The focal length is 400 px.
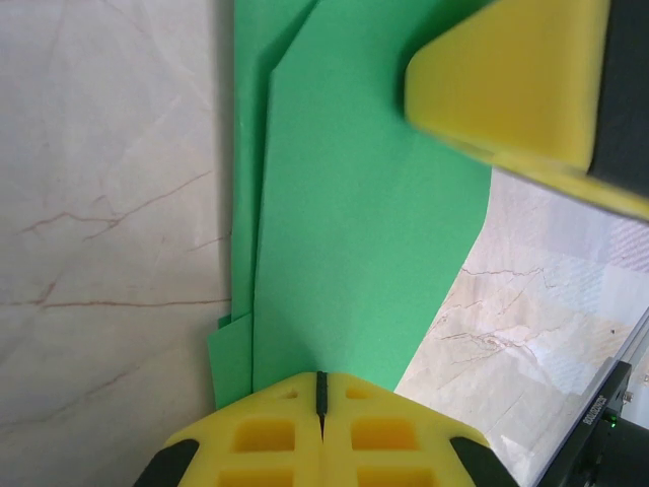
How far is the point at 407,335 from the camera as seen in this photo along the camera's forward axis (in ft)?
0.38

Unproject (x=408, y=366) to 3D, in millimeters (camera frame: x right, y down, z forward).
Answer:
(28, 38, 123)

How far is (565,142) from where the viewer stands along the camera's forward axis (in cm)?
6.3

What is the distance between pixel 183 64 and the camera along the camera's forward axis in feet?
0.20

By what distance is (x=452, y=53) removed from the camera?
0.254 ft

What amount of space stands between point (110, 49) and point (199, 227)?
0.03 metres

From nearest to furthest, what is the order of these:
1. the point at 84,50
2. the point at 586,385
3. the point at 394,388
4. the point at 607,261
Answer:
the point at 84,50 < the point at 394,388 < the point at 607,261 < the point at 586,385

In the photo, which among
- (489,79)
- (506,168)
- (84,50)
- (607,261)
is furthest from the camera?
(607,261)

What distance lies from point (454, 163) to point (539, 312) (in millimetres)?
125

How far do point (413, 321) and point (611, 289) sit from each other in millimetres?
266

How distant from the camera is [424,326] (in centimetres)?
12.1

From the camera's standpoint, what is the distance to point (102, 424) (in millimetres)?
63

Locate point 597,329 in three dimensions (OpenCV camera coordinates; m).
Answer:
(0.209, 0.063, 0.295)

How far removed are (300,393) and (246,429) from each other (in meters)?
0.01

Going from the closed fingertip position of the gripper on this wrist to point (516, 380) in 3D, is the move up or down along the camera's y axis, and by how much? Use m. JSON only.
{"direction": "down", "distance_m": 0.032}

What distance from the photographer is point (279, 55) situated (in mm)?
68

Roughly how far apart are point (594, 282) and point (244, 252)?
0.27 metres

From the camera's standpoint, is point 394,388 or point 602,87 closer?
point 602,87

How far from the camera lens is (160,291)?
0.07 m

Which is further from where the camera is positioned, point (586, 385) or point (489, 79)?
point (586, 385)

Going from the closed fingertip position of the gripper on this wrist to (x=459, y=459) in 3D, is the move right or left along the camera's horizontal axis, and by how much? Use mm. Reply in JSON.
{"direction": "right", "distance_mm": 19}

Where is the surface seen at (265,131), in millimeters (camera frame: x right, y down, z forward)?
(-9, -20, 70)

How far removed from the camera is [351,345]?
3.89 inches

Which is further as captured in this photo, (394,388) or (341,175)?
(394,388)

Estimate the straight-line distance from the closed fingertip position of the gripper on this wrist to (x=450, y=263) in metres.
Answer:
0.06

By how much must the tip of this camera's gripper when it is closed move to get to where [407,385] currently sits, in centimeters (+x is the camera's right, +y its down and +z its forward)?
(2.7, 0.9, 3.2)
